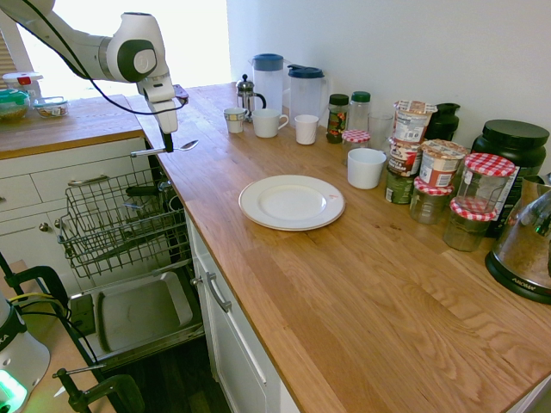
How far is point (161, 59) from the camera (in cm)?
78.6
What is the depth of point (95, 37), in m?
0.708
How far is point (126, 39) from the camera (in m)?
0.691
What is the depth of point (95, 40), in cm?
70.2
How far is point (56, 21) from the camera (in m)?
0.641
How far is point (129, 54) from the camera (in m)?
0.688
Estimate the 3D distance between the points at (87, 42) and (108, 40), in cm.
5.3
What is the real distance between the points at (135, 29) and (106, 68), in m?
0.104
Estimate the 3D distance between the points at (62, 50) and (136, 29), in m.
0.155
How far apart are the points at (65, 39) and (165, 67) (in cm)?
20.8
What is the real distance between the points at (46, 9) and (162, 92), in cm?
28.5
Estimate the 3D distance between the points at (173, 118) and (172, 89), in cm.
6.6
